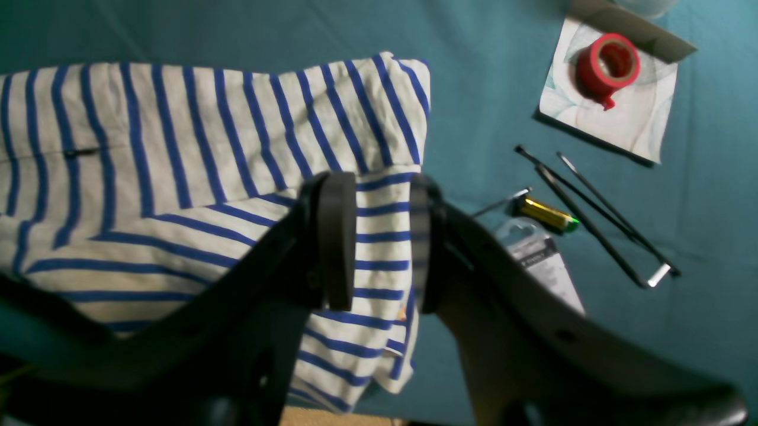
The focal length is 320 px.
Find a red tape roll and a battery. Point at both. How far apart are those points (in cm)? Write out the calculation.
Red tape roll: at (609, 58), depth ≈ 28.1 cm
Battery: at (533, 207), depth ≈ 25.3 cm
Gap in the image plane ≈ 15.4 cm
Depth gap = 28.1 − 25.3 = 2.8 cm
Distance = √(gap in the image plane² + depth gap²) = √(15.4² + 2.8²) = 15.7 cm
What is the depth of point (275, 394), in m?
0.078
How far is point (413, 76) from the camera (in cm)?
21.1
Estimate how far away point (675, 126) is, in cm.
29.5
